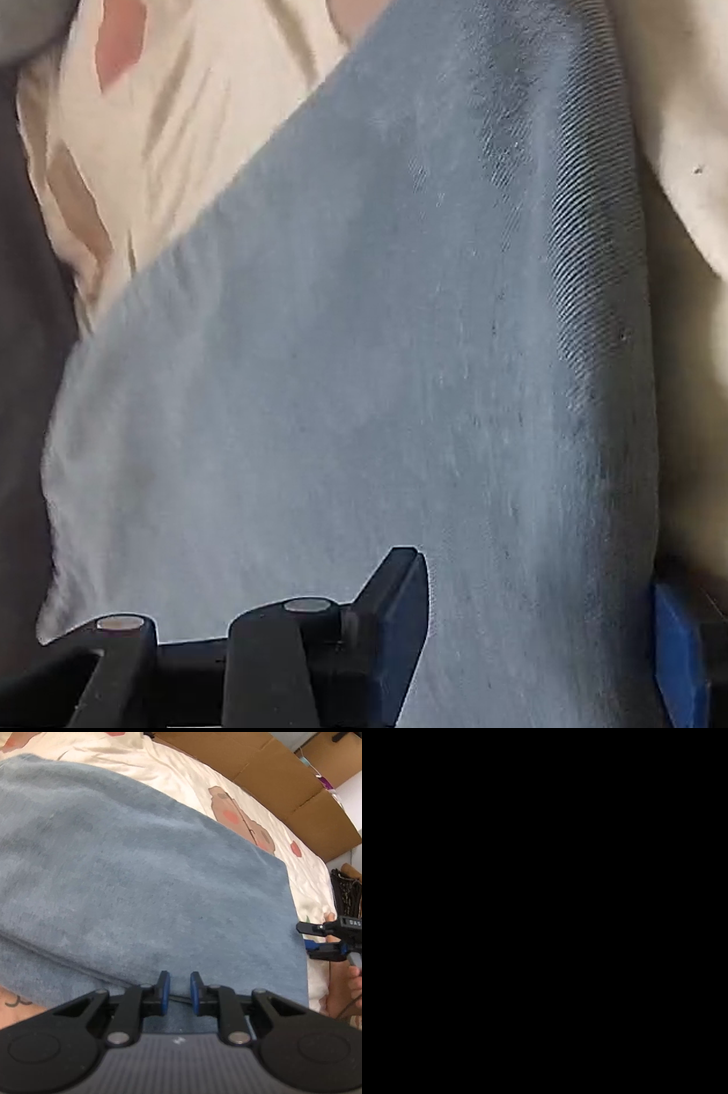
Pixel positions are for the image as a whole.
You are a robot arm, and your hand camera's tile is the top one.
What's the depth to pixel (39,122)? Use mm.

719

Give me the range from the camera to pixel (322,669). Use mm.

89

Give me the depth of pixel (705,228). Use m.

0.142

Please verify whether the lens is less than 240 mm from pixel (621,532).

yes

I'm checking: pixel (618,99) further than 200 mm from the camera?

no

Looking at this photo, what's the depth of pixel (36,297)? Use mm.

757

